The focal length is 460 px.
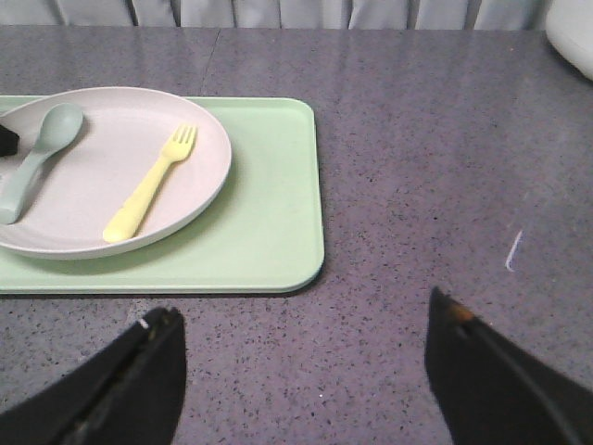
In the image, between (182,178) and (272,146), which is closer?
(182,178)

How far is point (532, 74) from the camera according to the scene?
57.9cm

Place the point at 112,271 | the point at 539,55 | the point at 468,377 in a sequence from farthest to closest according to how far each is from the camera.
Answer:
the point at 539,55 > the point at 112,271 > the point at 468,377

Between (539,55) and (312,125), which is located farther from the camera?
(539,55)

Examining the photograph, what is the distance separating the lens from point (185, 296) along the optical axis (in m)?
0.328

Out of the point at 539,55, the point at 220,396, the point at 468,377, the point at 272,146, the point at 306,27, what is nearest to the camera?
the point at 468,377

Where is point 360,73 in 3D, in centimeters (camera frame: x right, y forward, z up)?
(8.5, 57.9, 17.4)

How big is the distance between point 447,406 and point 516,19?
2.358ft

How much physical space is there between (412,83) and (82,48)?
443 millimetres

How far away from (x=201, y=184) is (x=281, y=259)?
4.58 inches

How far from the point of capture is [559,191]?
0.412 metres

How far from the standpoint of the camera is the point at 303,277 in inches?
12.76

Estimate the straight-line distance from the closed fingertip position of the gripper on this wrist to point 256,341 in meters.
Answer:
0.193

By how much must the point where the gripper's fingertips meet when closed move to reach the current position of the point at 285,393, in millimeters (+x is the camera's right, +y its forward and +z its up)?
(-8, 159, -77)

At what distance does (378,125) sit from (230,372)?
0.311 meters

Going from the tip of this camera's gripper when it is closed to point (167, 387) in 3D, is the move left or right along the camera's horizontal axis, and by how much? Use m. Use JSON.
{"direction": "left", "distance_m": 0.031}

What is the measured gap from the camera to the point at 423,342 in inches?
11.84

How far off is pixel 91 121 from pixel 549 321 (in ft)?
1.505

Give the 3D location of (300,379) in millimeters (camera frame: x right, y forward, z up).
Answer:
(4, 281, -103)

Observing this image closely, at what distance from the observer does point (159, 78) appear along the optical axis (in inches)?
22.37

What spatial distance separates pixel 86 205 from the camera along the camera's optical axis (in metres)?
0.392

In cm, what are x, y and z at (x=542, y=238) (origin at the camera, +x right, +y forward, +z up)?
(20.0, 36.9, -2.2)

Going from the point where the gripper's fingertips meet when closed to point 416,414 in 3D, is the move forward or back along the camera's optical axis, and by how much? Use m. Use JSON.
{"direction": "forward", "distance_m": 0.150}

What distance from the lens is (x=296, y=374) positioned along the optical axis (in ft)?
0.932

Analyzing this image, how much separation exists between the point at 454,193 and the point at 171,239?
9.79 inches

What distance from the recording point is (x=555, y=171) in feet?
1.423
